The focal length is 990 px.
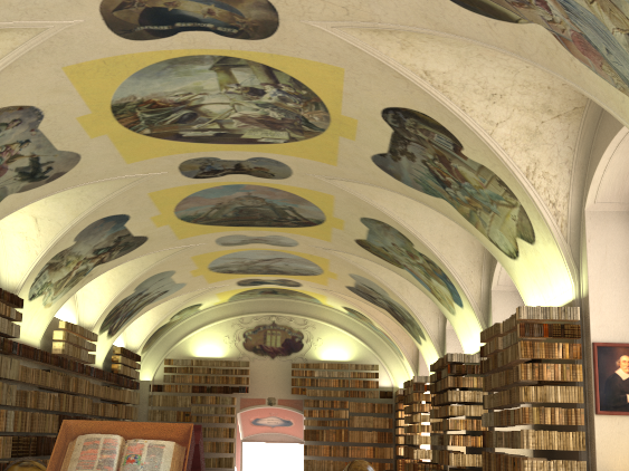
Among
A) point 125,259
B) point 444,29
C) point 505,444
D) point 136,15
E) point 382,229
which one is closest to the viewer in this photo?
point 444,29

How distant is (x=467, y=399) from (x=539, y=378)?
7.85 meters

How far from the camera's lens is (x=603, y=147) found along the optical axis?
45.2 ft

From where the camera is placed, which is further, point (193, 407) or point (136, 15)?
point (193, 407)

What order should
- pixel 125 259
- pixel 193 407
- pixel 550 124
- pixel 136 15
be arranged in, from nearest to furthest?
pixel 136 15, pixel 550 124, pixel 125 259, pixel 193 407

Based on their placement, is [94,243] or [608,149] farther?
[94,243]

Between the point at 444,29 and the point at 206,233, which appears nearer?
the point at 444,29

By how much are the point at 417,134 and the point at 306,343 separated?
81.2 ft

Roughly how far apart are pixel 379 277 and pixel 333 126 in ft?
41.5

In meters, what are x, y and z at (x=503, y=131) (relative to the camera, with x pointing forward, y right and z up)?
(14.37, 2.69, 1.50)

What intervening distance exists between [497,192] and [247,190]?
840 cm

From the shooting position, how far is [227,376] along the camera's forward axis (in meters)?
38.9

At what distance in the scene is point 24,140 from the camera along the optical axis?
16619 mm

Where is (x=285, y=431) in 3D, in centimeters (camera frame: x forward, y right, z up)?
(4153, -123, -817)

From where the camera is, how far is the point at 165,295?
3414cm

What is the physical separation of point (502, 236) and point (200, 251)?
46.0ft

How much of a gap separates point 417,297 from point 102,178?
497 inches

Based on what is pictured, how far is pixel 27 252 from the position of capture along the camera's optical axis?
73.4 feet

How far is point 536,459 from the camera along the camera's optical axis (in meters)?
14.3

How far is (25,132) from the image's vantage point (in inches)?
643

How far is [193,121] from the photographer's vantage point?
17933 mm

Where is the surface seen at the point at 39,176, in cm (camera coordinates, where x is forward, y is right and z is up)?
(1848, -522, 111)

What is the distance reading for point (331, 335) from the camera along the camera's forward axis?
40044 millimetres
